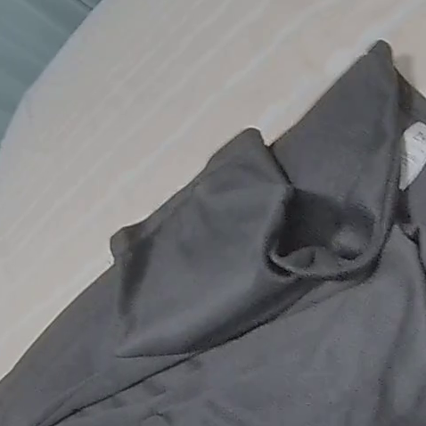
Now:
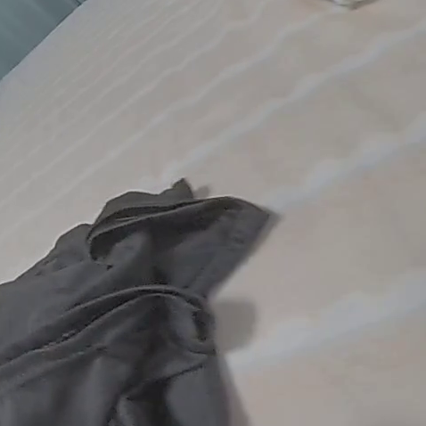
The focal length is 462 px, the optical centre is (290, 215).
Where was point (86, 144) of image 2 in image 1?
[186, 88]
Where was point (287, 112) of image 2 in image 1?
out of view
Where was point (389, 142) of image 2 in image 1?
out of view
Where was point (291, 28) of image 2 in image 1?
out of view
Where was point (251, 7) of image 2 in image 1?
out of view
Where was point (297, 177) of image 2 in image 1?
out of view
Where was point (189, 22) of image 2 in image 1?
out of view
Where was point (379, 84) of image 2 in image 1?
out of view
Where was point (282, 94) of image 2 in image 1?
out of view
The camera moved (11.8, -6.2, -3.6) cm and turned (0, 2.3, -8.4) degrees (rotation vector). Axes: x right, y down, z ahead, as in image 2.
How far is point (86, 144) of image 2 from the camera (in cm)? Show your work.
In image 1: (186, 88)
Lens distortion: too large to triangulate
Depth ≈ 46.6 cm
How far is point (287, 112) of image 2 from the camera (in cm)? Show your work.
In image 1: out of view, so can't triangulate
Depth ≈ 27.5 cm
